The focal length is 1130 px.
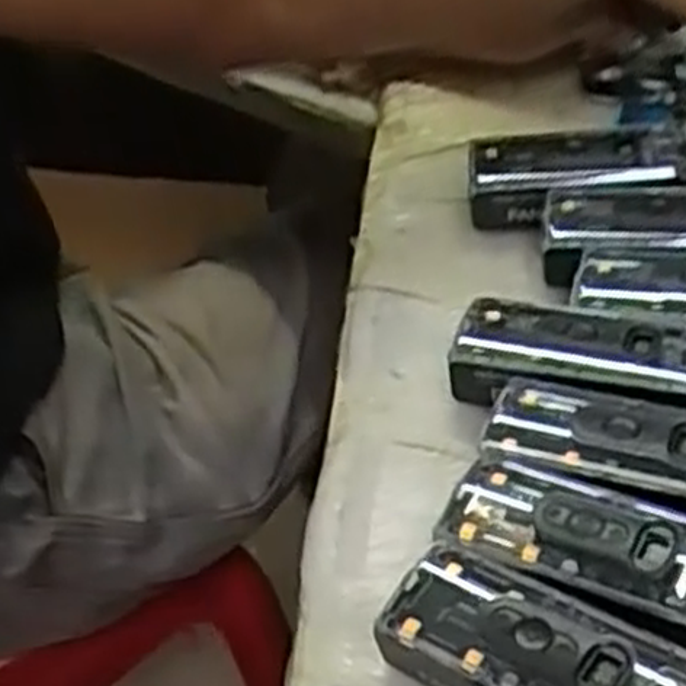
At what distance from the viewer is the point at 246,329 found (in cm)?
82.0

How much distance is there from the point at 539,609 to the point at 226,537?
0.420 meters

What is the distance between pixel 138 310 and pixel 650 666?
0.515 metres

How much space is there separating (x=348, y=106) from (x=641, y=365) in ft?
1.204

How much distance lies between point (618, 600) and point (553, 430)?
0.301 feet

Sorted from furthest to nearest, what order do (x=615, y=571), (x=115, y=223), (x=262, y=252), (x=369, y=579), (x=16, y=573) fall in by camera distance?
(x=115, y=223) > (x=262, y=252) > (x=16, y=573) > (x=369, y=579) > (x=615, y=571)

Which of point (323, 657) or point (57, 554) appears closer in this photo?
point (323, 657)

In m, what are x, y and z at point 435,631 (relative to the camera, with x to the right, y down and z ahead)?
(0.031, 0.097, 0.371)

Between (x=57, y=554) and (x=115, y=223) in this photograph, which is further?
(x=115, y=223)

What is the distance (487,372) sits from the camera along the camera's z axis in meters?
0.472

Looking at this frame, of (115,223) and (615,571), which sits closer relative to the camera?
(615,571)

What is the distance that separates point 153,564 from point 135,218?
708 mm

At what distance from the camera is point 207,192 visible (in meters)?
1.336

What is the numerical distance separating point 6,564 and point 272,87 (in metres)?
0.350

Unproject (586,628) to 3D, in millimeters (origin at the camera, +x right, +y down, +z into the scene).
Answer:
(78, 92, 353)

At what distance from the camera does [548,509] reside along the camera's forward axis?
389mm

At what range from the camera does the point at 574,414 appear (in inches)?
17.17

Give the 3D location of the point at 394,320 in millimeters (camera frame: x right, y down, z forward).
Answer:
(24, -10, 534)

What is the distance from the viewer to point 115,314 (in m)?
0.758

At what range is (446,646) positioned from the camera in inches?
14.39

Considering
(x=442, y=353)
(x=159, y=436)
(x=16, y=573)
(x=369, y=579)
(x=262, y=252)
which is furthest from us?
(x=262, y=252)

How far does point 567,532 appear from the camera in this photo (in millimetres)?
383

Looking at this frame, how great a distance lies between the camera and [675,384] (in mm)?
438
